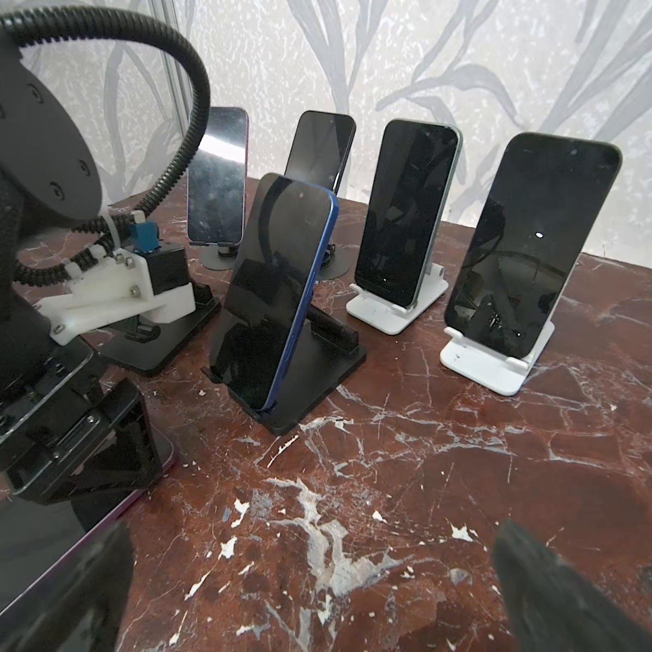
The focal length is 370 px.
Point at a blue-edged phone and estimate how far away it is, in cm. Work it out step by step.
Pixel: (291, 220)
Edge pixels: (237, 394), (303, 182)
Size in pixels = sqrt((303 - 237)^2 + (394 - 182)^2) = 222 px
Physical size: about 14.6 cm
Depth = focal length * physical size / size in pixels = 370 * 14.6 / 222 = 24.3 cm
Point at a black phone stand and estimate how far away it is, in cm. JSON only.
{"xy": [327, 354], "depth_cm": 33.9}
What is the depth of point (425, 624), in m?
0.193
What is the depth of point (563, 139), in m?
0.251
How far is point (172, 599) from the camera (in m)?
0.207
